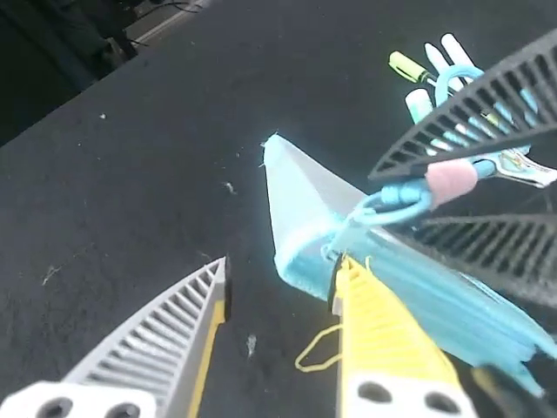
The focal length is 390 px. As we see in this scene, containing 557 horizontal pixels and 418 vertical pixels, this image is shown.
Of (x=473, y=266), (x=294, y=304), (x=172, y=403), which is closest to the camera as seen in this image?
(x=172, y=403)

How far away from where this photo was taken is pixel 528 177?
326 mm

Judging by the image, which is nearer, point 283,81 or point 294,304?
point 294,304

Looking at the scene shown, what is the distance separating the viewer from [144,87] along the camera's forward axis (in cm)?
50.0

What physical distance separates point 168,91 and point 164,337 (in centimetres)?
43.8

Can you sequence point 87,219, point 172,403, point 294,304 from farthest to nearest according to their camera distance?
point 87,219 > point 294,304 > point 172,403

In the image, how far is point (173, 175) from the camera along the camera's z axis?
43.2cm

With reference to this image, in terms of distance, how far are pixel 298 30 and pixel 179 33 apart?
0.162 m

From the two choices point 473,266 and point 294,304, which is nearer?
point 473,266

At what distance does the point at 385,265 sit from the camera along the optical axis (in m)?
0.153

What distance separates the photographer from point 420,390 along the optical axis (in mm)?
75

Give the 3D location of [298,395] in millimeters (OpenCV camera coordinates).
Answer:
(23, 150, 310)

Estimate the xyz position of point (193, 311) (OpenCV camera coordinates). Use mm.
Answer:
(-20, 28, 105)

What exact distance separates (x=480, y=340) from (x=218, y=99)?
0.375 meters

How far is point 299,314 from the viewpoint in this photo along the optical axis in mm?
334

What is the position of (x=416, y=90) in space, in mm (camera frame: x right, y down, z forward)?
(145, -112, 391)

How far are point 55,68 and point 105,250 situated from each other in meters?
0.608

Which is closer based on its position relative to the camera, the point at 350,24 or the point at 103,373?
the point at 103,373

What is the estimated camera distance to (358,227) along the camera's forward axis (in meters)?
0.157

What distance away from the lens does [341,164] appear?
382mm

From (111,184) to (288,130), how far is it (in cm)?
21.0

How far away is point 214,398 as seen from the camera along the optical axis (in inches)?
12.86

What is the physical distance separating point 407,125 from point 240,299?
226mm
